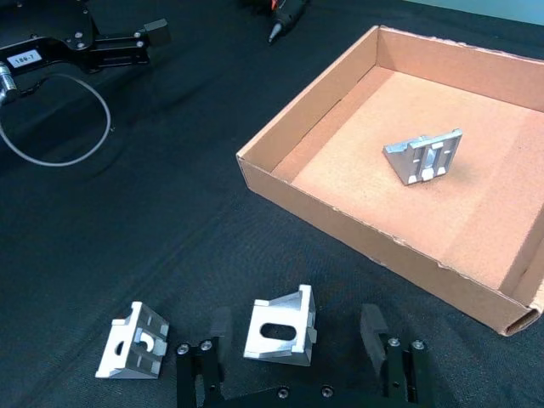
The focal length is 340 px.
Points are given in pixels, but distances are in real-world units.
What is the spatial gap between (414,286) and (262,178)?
0.125 metres

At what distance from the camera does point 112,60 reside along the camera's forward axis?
0.881ft

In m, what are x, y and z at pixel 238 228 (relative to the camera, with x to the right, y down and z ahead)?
(-0.025, 0.018, 0.257)

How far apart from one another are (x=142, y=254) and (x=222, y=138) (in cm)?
13.1

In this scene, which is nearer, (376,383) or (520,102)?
(376,383)

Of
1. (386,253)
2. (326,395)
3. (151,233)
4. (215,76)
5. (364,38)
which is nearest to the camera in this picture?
(326,395)

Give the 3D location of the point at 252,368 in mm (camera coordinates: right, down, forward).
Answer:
(-11, 97, 198)

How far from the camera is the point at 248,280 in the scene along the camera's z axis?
0.231m

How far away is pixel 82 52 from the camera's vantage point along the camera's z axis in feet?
0.835

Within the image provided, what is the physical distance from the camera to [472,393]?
0.570 ft

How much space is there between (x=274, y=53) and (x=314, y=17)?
0.294 feet

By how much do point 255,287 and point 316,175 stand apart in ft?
0.341

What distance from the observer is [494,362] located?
0.180m

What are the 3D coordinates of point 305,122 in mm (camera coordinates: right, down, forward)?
(30, -71, 292)

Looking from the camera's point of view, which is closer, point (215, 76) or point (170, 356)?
point (170, 356)

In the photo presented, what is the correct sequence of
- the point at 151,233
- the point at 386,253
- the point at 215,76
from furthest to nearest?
the point at 215,76, the point at 151,233, the point at 386,253

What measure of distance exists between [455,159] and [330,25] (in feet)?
0.814

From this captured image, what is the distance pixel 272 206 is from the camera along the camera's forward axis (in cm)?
26.4

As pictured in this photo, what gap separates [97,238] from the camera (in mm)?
272

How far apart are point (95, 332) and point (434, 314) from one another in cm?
22.0

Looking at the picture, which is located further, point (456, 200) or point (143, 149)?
point (143, 149)

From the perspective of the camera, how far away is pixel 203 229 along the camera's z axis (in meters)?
0.262

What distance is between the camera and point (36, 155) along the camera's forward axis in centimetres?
34.7
